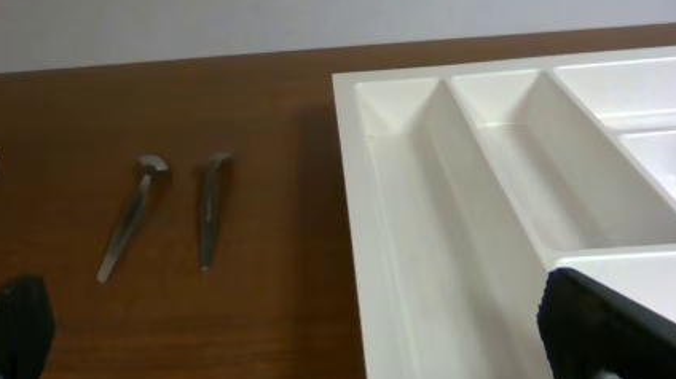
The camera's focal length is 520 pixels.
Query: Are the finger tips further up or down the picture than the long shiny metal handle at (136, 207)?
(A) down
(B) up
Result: A
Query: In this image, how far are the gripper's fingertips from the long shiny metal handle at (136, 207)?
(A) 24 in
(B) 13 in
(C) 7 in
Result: B
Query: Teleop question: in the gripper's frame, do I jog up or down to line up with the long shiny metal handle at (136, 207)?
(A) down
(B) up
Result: A
